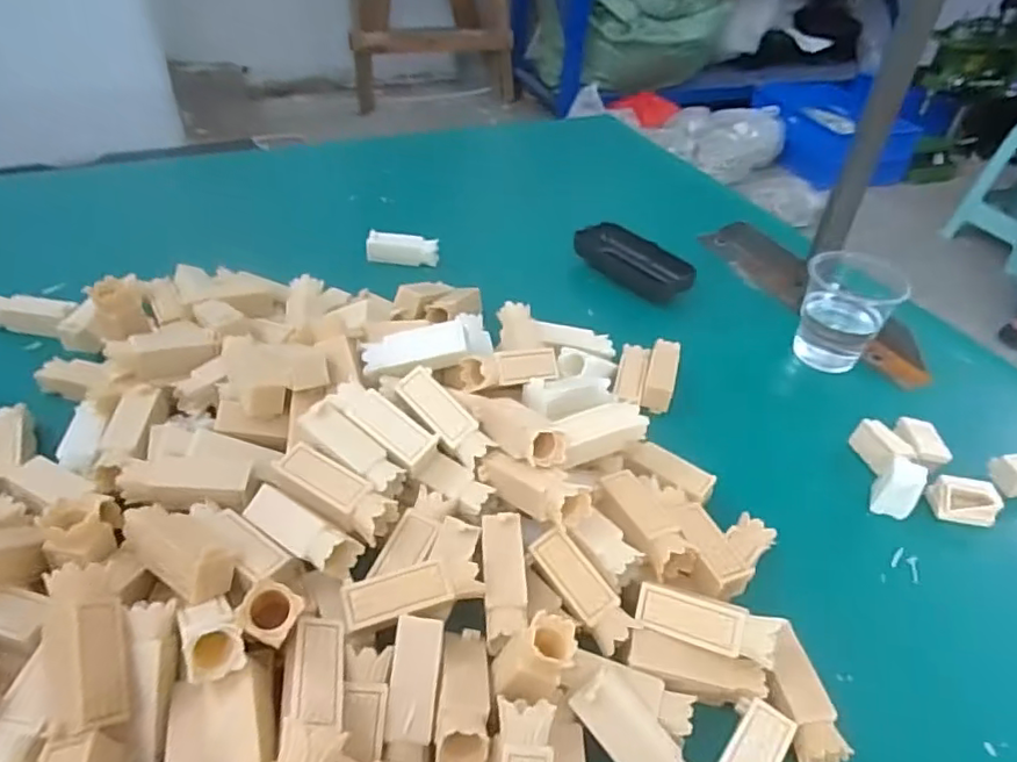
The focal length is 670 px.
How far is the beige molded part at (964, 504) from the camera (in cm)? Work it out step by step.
Endpoints: (925, 495), (1003, 507)
Actual size ~ 4.9 cm
Size in the image = sqrt((1003 - 925)**2 + (507 - 495)**2) = 79 px
Distance = focal length * actual size / size in the image = 670 * 4.9 / 79 = 41.6 cm
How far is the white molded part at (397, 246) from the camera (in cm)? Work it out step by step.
Endpoints: (365, 245), (439, 254)
Actual size ~ 6.6 cm
Size in the image = sqrt((439 - 365)**2 + (254 - 245)**2) = 75 px
Distance = focal length * actual size / size in the image = 670 * 6.6 / 75 = 59.0 cm
